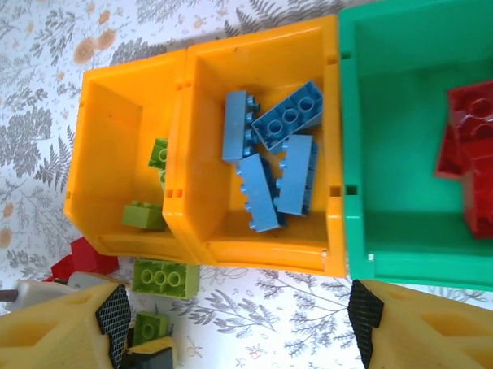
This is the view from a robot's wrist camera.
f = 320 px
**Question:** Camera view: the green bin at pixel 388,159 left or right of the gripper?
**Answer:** Right.

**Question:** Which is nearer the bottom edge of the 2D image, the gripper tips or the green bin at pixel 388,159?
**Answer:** The gripper tips.

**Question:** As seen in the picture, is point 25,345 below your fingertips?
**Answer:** Yes.

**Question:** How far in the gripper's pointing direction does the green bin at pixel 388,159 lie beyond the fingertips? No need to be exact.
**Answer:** Around 16 centimetres.

